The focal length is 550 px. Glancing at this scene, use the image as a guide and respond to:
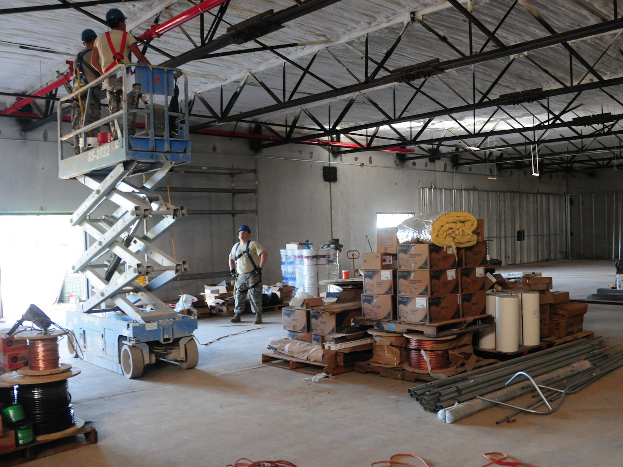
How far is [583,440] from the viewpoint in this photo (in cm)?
477

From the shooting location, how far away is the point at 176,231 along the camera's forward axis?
592 inches

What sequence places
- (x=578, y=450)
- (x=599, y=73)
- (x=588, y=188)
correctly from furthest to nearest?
(x=588, y=188) > (x=599, y=73) > (x=578, y=450)

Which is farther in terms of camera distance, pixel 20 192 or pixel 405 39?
pixel 20 192

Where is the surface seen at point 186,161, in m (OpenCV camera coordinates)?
(-1.68, -0.98, 7.59)

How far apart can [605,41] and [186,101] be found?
7.68 m

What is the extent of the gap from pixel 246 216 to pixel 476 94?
731cm

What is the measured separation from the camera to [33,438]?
5.00m

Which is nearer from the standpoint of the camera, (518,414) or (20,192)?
(518,414)

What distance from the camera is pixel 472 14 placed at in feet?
27.3

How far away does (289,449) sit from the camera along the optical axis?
4867mm

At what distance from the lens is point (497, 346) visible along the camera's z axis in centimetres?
749

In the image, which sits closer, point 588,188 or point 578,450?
point 578,450

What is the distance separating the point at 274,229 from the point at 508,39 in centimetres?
938

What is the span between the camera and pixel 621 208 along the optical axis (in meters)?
28.4

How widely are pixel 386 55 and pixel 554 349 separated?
5418 millimetres

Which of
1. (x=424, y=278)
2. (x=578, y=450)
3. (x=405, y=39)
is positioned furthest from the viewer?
(x=405, y=39)

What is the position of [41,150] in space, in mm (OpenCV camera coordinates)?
(-6269, -1933, 13184)

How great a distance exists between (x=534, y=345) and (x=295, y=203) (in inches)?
431

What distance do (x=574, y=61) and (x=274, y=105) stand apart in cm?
636

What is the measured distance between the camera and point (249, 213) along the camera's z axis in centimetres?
1631

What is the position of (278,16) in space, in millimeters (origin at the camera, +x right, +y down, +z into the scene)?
(-410, -2699, 6905)

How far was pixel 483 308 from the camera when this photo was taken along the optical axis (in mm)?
7616
